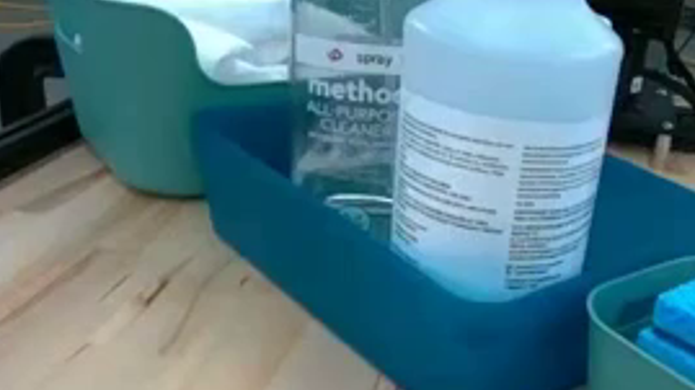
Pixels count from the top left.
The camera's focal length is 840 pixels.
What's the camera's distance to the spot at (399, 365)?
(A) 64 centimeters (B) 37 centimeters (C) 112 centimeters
(B)
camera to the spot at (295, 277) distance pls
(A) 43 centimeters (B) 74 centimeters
(A)
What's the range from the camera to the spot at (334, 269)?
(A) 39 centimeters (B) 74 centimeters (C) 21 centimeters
(A)
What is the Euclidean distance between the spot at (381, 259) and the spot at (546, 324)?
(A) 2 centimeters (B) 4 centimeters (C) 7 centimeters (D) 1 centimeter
(C)
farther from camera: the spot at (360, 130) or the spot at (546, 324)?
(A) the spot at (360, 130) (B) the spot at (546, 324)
(A)
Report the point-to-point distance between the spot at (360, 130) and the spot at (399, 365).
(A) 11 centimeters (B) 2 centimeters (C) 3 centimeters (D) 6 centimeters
(A)
